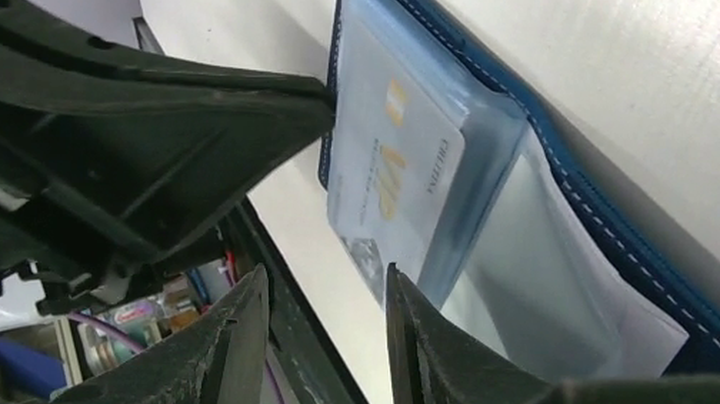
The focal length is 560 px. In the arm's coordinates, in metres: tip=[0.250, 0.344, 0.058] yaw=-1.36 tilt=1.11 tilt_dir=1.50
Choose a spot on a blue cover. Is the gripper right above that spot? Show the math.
Blue cover: pixel (715, 347)
Where the gripper would land: (414, 251)
Gap right in the image ≈ 0.074 m
Gap up in the image ≈ 0.028 m (as if seen from straight overhead; perspective puts the point's pixel below the landing spot)
Image right, in the arm's axes = (cos(yaw), sin(yaw)) = (cos(-1.36), sin(-1.36)) = (0.209, -0.978)
Image up, in the arm's axes = (-sin(yaw), cos(yaw)) = (0.978, 0.209)
Move = gap right * image right + gap up * image up = 0.074 * (0.209, -0.978) + 0.028 * (0.978, 0.209) = (0.043, -0.067) m
New position = tip + move = (0.250, 0.344) + (0.043, -0.067) = (0.293, 0.277) m
Distance to move = sqrt(0.043^2 + (-0.067)^2) = 0.080 m
Lined up (within 0.02 m)? 0.080 >= 0.02, so no
